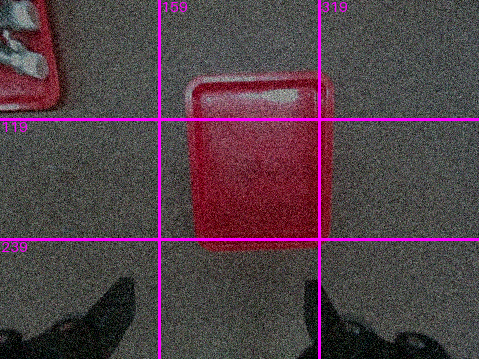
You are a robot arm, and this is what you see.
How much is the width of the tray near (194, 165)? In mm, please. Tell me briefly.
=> Looks like 267 mm.
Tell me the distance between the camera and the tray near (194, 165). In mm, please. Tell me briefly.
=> Close to 539 mm.
